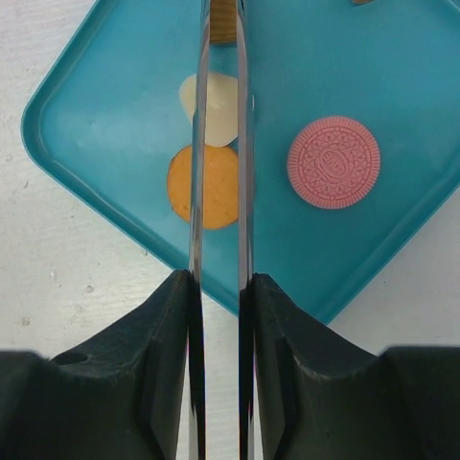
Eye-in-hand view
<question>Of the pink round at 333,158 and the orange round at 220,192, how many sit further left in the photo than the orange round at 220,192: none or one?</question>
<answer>none</answer>
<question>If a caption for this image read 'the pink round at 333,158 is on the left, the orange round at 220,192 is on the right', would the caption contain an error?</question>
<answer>yes</answer>
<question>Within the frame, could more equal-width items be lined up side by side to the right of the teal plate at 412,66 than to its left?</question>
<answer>no</answer>
